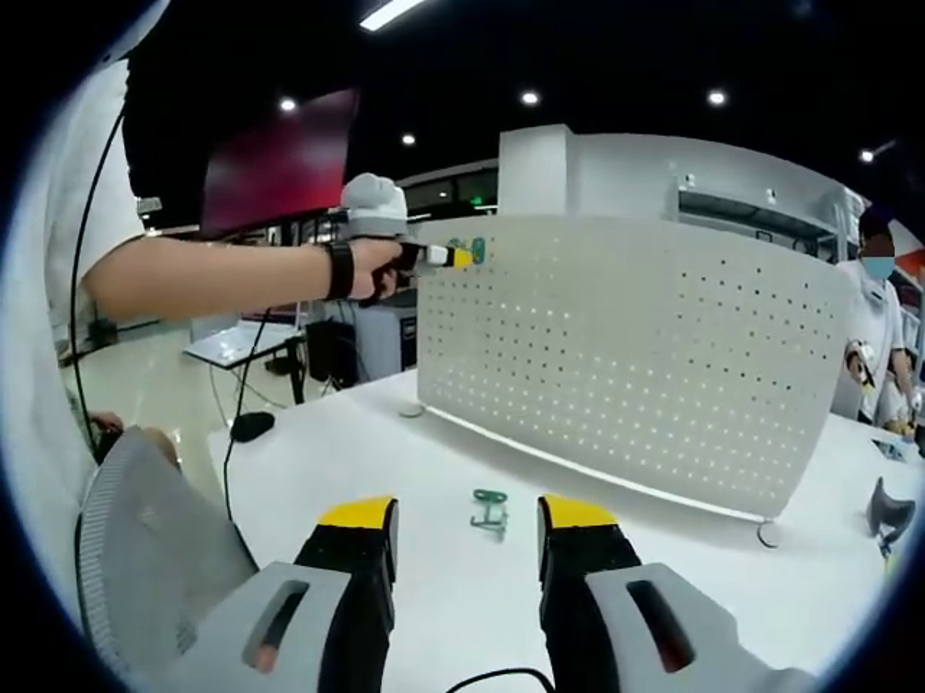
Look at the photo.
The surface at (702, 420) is 13.2 centimeters above the work surface.
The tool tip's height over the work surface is 19.3 centimeters.
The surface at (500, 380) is 11.0 centimeters above the work surface.
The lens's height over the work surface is 28.1 centimeters.
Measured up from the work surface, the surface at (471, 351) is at 14.6 centimeters.
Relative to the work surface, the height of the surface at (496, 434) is 0.0 centimeters.
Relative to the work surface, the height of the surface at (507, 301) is 23.9 centimeters.
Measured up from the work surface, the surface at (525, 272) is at 28.5 centimeters.
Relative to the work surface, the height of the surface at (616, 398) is 13.1 centimeters.
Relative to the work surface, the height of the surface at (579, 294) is 26.3 centimeters.
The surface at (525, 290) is 25.8 centimeters above the work surface.
